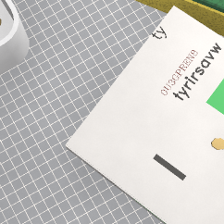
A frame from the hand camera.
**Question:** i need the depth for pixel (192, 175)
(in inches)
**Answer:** 9.6 in.

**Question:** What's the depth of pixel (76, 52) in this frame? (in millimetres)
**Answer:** 285 mm.

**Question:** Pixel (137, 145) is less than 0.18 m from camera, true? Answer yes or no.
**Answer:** No.

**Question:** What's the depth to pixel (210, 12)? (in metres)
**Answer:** 0.270 m.

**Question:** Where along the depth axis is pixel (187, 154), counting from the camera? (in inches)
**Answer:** 9.7 in.

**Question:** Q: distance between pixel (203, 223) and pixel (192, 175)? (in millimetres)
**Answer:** 32 mm.

